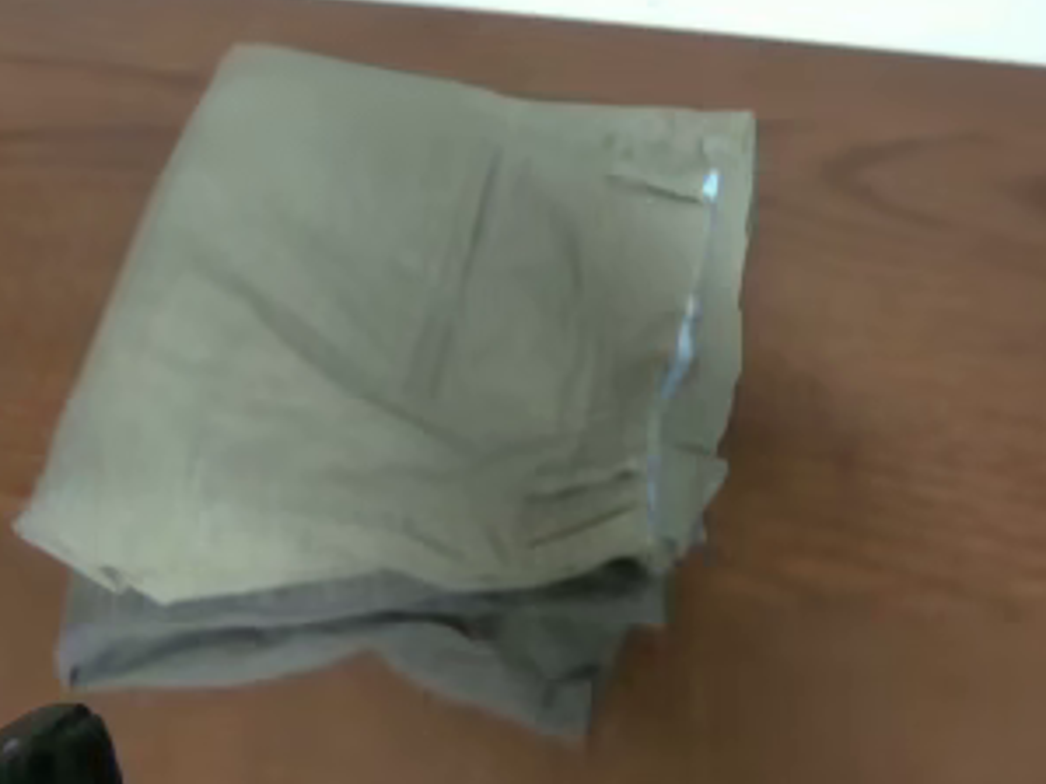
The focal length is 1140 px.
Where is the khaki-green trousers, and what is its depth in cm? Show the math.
Pixel: (418, 358)
Edges: (88, 355), (718, 444)
Apparent size = √((718 - 88)² + (444 - 355)²) = 636 px
Physical size ≈ 27.1 cm
Distance from the camera = focal length × physical size / apparent size = 1140 × 27.1 / 636 = 48.6 cm
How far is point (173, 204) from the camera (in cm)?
52.1
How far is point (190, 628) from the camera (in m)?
0.452
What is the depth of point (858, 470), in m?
0.539
